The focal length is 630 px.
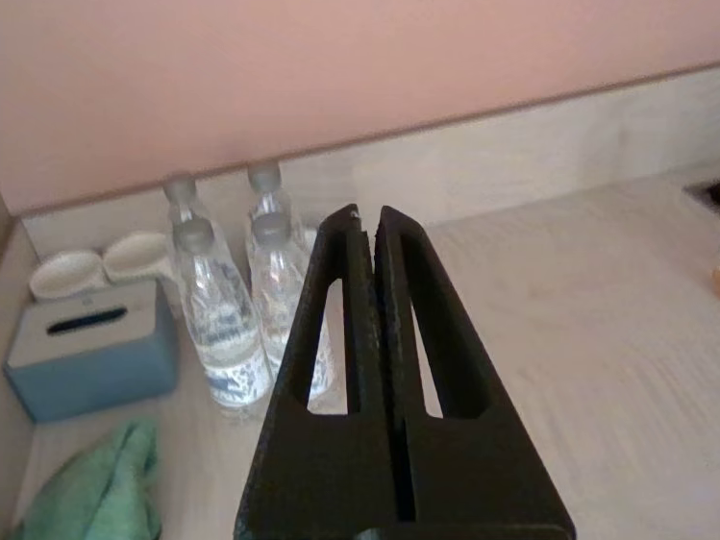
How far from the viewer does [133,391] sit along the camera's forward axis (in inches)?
26.09

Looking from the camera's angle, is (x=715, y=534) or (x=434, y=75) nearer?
(x=715, y=534)

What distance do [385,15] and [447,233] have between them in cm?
30.2

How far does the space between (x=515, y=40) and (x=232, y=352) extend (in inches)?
21.18

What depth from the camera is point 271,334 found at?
569 millimetres

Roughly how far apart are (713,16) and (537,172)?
1.019ft

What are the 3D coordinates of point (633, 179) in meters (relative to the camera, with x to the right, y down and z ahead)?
(0.400, -0.135, 0.947)

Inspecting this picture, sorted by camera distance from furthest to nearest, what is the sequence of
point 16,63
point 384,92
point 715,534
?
point 384,92 → point 16,63 → point 715,534

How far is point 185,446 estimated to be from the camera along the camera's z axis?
2.045 ft

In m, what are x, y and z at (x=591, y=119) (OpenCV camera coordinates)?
(0.314, -0.206, 0.871)

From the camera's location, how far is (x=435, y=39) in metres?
0.772

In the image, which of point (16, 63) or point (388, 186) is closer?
point (16, 63)

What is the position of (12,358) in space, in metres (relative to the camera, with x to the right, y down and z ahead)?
(-0.356, 0.092, 0.616)

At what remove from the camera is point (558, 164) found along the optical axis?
2.945ft

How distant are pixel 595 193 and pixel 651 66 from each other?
0.187 meters

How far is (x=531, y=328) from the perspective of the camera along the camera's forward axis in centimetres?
71.4

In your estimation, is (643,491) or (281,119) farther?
(281,119)

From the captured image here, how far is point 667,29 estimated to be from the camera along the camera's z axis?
861 mm

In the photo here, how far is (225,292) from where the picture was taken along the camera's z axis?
1.779 feet

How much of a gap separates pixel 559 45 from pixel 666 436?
50.4 centimetres

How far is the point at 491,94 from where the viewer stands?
0.840 m

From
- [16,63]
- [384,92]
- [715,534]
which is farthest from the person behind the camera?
[384,92]

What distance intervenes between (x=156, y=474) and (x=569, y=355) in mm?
438
